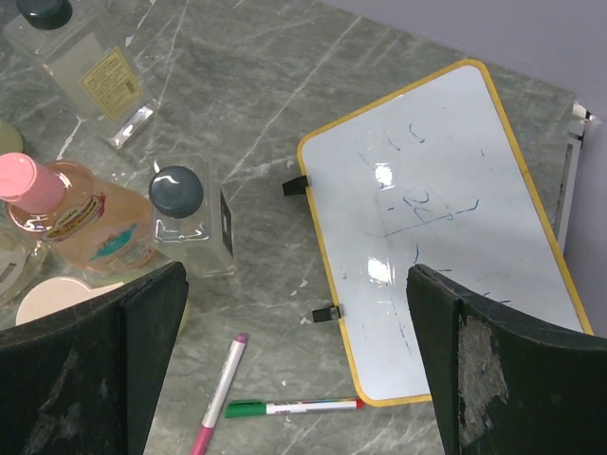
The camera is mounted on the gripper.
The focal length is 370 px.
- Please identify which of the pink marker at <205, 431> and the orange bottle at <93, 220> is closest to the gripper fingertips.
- The orange bottle
